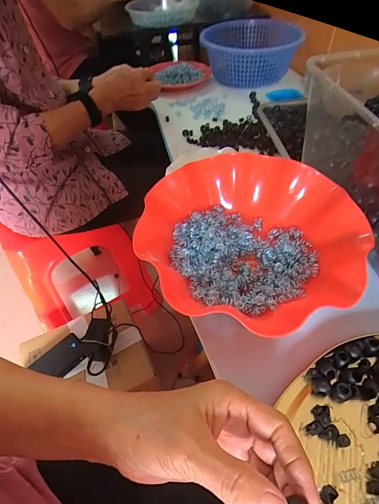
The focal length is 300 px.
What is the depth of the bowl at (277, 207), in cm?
33.5
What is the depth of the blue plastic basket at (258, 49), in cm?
87.3
